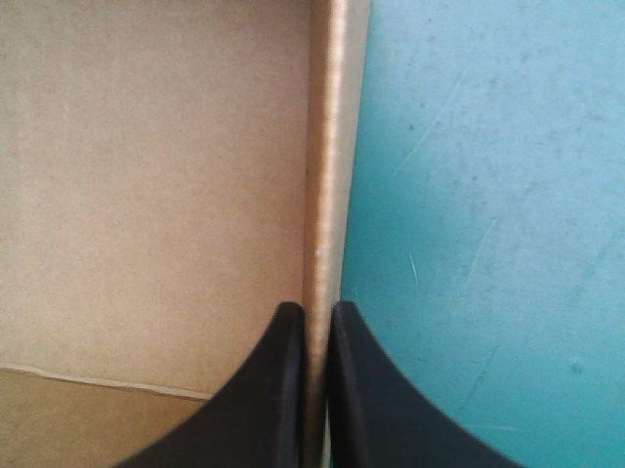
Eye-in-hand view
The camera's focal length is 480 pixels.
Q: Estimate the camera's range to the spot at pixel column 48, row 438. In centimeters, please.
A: 19.5 centimeters, roughly.
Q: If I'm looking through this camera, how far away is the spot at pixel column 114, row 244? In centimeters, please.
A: 21.1 centimeters.
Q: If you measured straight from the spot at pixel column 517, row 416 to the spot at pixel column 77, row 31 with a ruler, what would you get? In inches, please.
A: Around 9.4 inches.
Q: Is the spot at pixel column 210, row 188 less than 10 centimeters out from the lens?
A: No.
